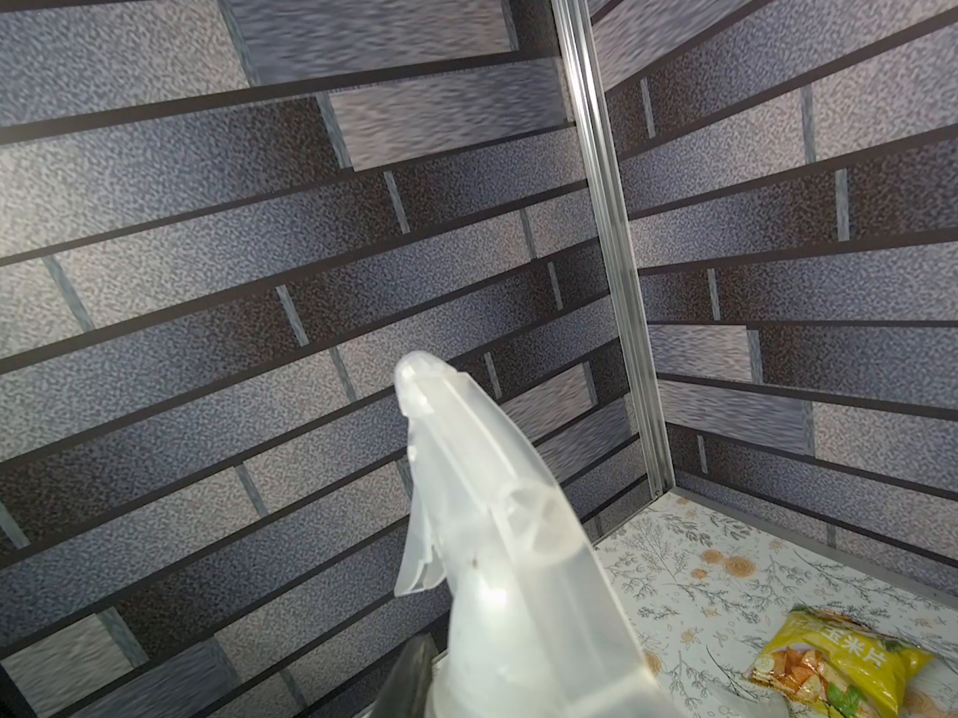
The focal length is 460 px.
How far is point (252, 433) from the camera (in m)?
0.550
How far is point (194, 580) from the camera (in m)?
0.544
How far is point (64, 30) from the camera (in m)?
0.424
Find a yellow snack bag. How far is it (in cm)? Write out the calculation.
Location: (835, 665)
Edge pixels: (821, 711), (862, 626)
Size in the image = √((862 − 821)² + (711 − 626)²) = 94 px
Actual size ≈ 9.6 cm
Distance = focal length × actual size / size in the image = 460 × 9.6 / 94 = 47.0 cm
